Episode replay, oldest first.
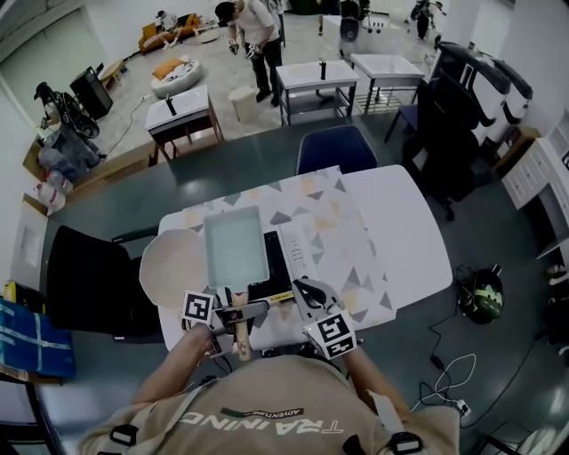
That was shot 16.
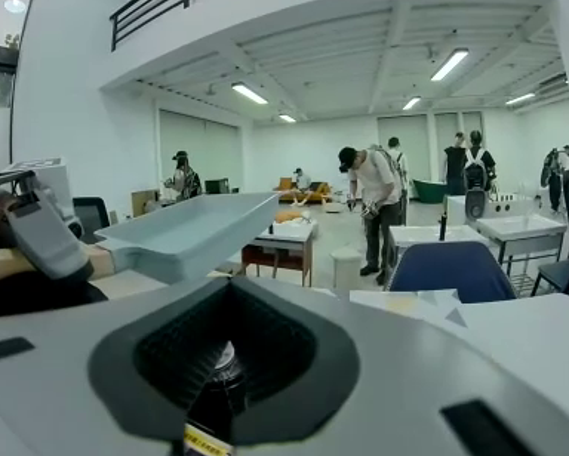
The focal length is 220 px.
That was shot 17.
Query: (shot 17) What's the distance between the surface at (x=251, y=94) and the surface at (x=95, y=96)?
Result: roughly 2.38 meters
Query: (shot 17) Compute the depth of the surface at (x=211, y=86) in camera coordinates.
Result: roughly 2.71 meters
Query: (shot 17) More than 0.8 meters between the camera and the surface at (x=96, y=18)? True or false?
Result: true
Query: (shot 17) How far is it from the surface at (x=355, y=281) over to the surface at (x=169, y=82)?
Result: roughly 3.84 meters
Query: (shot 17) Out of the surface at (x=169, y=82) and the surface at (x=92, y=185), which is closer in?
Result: the surface at (x=92, y=185)
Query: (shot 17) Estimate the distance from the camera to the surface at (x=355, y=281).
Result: roughly 2.42 meters
